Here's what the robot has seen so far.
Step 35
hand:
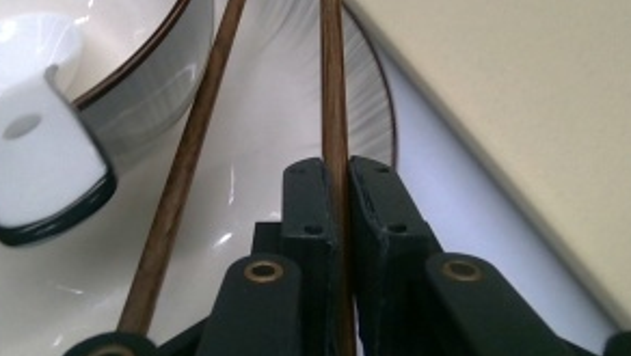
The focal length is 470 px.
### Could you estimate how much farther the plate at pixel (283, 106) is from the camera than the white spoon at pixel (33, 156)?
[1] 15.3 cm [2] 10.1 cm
2

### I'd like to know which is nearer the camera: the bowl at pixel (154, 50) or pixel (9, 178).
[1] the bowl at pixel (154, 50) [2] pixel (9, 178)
2

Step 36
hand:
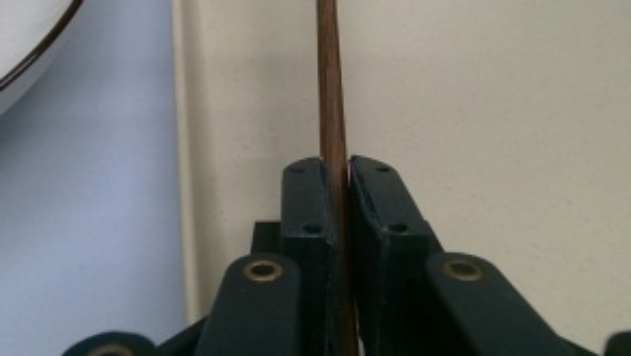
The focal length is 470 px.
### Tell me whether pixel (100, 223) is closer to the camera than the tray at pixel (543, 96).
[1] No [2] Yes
2

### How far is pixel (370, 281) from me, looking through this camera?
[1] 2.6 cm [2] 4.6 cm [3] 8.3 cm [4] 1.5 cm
3

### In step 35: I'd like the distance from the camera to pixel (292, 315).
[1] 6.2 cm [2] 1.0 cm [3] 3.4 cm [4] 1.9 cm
1

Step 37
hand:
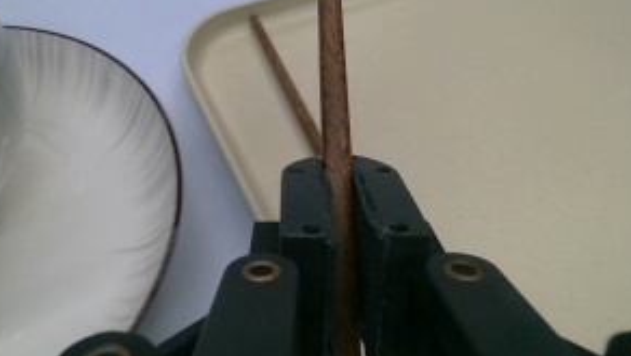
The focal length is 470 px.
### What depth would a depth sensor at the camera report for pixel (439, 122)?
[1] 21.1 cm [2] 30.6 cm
1

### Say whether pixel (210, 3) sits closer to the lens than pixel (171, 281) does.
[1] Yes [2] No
2

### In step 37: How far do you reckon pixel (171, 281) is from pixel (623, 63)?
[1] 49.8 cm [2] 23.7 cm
2

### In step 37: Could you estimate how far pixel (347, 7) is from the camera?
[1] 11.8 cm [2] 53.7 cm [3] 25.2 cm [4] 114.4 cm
3

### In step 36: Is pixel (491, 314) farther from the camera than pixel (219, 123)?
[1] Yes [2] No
2

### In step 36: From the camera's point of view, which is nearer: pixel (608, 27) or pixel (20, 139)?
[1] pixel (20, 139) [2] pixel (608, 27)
1

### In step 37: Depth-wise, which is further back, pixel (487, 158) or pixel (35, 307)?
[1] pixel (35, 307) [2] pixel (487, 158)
2

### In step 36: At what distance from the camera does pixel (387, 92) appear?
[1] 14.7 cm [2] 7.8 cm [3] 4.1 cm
1

